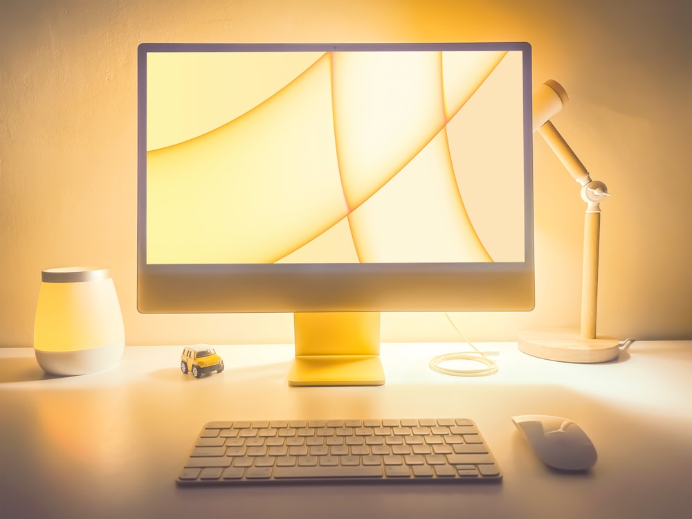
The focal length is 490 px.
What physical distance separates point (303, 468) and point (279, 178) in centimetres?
46

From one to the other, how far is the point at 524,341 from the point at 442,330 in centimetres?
18

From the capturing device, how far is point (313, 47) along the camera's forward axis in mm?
797

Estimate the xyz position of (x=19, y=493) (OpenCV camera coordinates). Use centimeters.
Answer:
(-31, 22, 47)

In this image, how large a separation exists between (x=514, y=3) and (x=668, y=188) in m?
0.52

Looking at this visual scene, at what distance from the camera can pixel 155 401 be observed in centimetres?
72

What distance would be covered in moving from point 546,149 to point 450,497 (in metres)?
0.83

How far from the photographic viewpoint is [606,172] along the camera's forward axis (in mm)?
1074

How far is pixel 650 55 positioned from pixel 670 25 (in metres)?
0.08

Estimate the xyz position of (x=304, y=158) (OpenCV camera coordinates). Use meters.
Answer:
(-0.07, -0.16, 0.79)

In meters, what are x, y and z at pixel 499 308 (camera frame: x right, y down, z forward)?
(0.25, 0.08, 0.80)

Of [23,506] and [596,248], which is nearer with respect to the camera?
[23,506]

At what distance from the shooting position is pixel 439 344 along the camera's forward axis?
1.06 meters

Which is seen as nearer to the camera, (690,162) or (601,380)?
(601,380)

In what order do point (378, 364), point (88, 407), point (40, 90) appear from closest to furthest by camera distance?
1. point (88, 407)
2. point (378, 364)
3. point (40, 90)

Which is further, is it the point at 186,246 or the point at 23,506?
the point at 186,246

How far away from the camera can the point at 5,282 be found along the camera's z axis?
3.48ft

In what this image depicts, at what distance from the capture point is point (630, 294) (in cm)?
110

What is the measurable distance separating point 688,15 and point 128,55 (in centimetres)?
120

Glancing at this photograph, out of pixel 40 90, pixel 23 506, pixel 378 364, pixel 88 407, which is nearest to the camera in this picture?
pixel 23 506

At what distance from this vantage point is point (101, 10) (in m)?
1.04

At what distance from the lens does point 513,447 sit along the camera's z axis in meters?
0.56

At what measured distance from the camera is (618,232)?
42.8 inches
